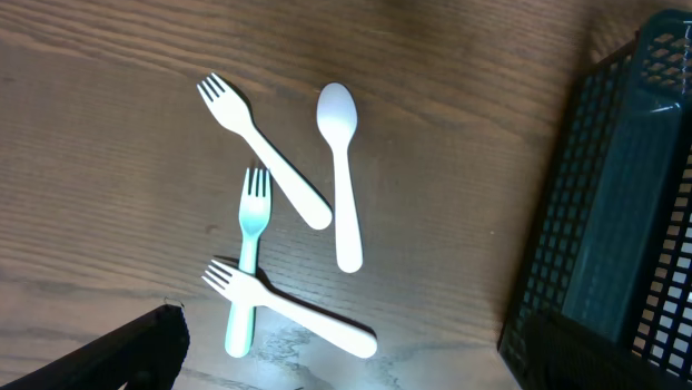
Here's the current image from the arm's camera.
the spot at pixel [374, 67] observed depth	0.311 metres
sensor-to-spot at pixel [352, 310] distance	0.314 metres
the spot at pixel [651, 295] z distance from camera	0.302 metres
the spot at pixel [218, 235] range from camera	0.310 metres
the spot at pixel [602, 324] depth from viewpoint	0.316 metres
